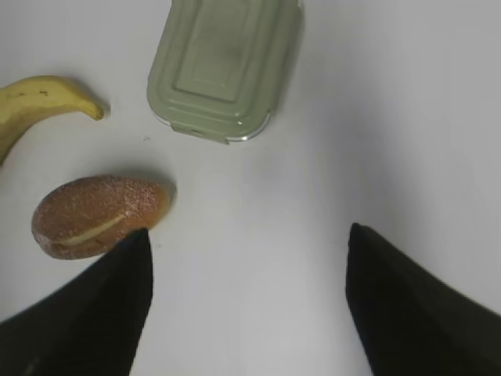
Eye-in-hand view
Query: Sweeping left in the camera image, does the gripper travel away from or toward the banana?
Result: Toward.
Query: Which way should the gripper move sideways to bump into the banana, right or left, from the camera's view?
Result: Left.
